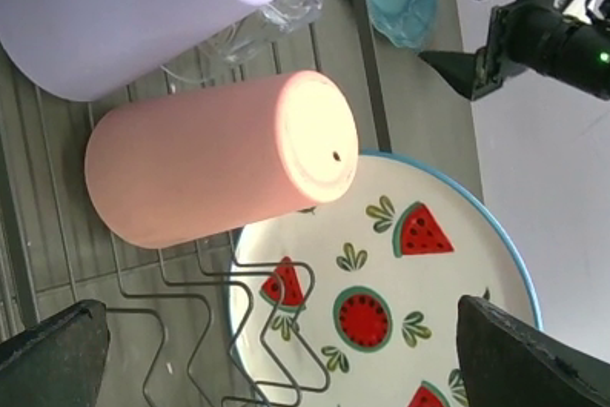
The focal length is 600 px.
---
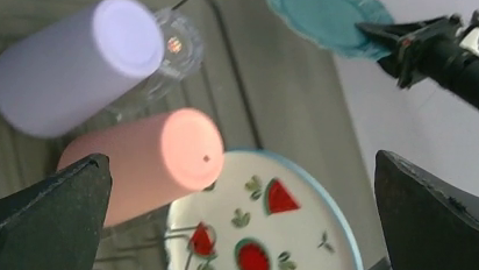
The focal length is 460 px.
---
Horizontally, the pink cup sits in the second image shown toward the left.
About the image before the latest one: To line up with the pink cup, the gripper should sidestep left.
